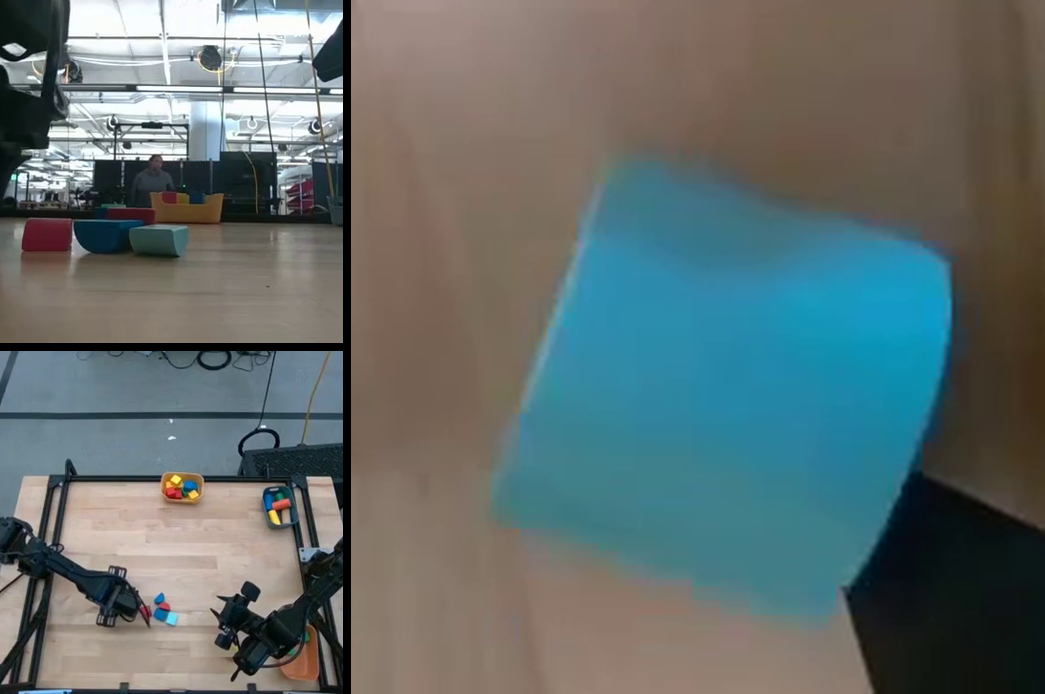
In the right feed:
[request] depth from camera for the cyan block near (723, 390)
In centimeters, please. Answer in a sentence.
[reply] Relative to the camera, the cyan block near (723, 390) sits at a depth of 8.8 centimeters.
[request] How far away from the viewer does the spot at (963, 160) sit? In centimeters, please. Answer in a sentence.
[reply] Seen from the camera, the spot at (963, 160) lies at a depth of 10.2 centimeters.
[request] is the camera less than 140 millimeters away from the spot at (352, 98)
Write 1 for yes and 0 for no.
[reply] 1
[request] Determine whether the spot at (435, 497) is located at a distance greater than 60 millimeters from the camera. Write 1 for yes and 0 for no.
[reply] 1
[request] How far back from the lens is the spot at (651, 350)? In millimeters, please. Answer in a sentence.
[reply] From where the picture was taken, the spot at (651, 350) is about 87 millimeters away.
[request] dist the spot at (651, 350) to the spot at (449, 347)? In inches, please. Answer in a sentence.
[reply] The distance separating the spot at (651, 350) and the spot at (449, 347) is roughly 1.1 inches.
